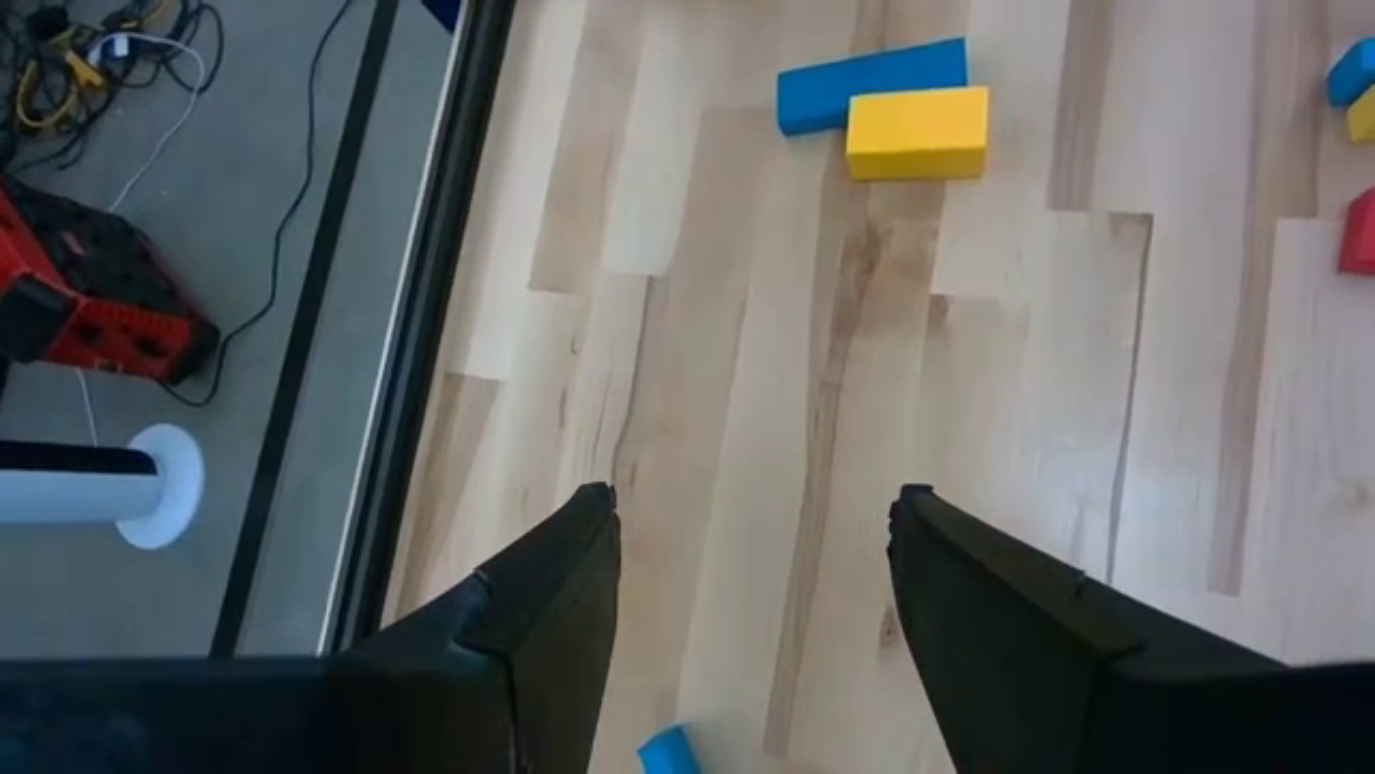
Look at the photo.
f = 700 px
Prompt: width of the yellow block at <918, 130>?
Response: About 3.8 cm

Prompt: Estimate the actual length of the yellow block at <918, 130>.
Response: About 6.0 cm

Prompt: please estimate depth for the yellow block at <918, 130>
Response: About 31.0 cm

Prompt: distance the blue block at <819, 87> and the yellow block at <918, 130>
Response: About 6.2 cm

